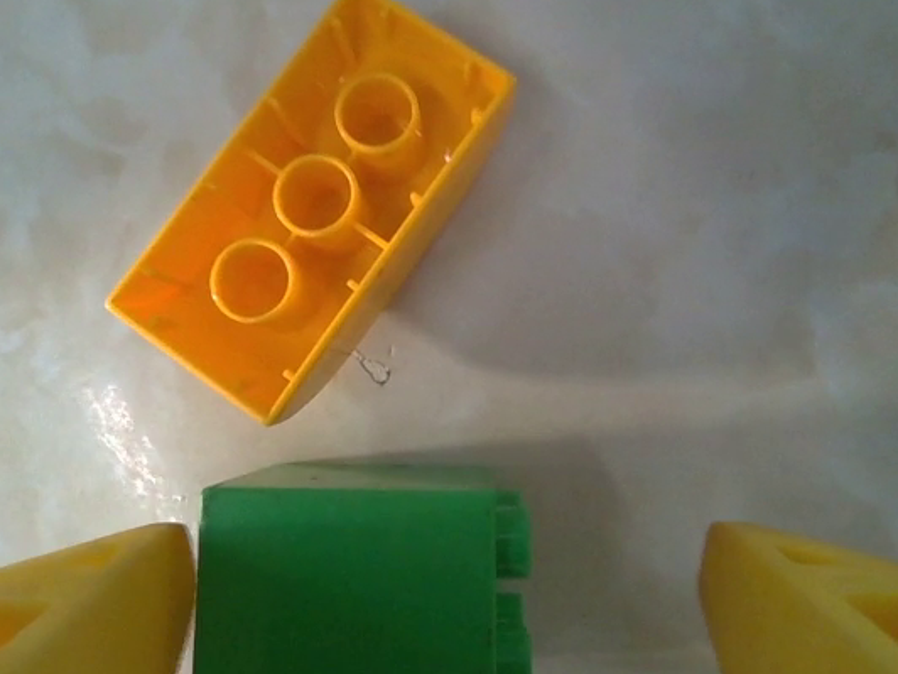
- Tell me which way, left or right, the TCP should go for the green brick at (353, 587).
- Left, as far as I can tell.
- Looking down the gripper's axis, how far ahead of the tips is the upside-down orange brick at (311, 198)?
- I'd say 3.3 cm.
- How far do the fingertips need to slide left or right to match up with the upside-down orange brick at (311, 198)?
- Something like 2.2 cm to the left.
